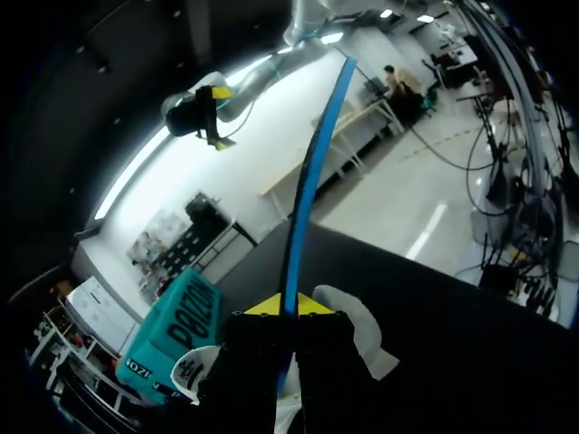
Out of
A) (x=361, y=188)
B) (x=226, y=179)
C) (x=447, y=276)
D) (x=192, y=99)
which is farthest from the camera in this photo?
(x=226, y=179)

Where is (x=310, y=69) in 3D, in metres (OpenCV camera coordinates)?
(0.396, -2.946, 2.811)

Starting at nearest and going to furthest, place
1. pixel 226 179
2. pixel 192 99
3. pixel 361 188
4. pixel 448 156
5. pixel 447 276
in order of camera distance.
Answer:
pixel 447 276
pixel 192 99
pixel 448 156
pixel 361 188
pixel 226 179

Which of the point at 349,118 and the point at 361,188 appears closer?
the point at 361,188

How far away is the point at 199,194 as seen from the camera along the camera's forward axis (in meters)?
2.408

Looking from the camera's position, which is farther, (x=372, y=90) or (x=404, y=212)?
(x=372, y=90)

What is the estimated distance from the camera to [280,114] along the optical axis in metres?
2.812

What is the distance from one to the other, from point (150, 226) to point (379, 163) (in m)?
3.778

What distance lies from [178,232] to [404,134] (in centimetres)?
414.0

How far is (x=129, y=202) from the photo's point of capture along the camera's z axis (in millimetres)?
2400

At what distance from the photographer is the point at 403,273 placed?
0.225 meters

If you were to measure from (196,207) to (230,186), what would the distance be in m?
0.626

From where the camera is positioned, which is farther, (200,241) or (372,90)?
(372,90)

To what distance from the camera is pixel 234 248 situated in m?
2.911

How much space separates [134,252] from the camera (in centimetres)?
249.8

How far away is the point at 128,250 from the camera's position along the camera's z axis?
8.099 feet

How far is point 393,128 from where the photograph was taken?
2.906 m

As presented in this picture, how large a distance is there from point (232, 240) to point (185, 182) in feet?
3.857

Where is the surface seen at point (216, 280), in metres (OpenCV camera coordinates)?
(-1.223, 0.982, 2.913)

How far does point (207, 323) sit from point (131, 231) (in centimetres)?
323.0

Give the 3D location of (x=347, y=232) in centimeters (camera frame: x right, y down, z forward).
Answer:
(58.2, 11.2, 187.1)

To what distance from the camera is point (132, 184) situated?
2.375 metres

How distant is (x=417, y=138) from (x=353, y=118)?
110.8 centimetres
